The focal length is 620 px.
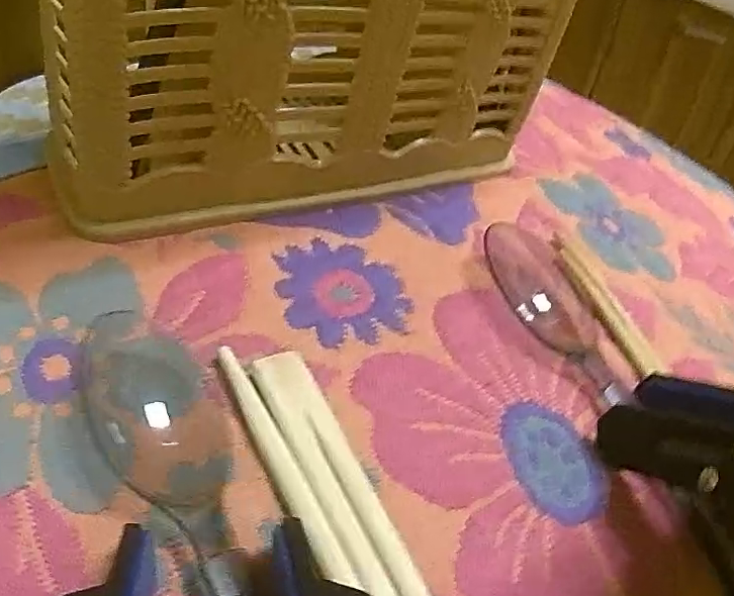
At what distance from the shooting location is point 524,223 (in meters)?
0.24

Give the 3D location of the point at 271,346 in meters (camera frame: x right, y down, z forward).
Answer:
(-0.025, 0.013, 0.164)

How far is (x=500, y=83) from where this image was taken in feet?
0.73

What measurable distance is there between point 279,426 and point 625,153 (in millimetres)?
265

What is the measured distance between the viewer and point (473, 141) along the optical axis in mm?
239

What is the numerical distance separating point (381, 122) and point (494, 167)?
0.240 feet

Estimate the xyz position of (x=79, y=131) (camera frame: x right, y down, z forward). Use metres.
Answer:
(-0.076, -0.048, 0.153)

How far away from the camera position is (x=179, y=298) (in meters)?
0.17

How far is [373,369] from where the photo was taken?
6.62 inches

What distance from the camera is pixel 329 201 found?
21.1 cm

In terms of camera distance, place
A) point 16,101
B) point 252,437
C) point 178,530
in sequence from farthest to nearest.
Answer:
point 16,101 > point 252,437 > point 178,530

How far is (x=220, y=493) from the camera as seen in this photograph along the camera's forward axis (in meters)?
0.13

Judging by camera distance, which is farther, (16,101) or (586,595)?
(16,101)

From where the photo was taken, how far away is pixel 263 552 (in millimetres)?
124

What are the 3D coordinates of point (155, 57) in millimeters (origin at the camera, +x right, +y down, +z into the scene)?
(-51, -64, 147)

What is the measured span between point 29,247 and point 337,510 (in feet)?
0.39

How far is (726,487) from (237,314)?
0.445ft

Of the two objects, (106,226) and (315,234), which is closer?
(106,226)

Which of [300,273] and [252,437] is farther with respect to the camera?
[300,273]

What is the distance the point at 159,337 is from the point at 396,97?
110 mm

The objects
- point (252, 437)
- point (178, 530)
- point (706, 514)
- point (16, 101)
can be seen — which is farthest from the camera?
point (16, 101)

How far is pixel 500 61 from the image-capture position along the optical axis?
0.693 ft

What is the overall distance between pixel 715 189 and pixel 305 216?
0.27 meters
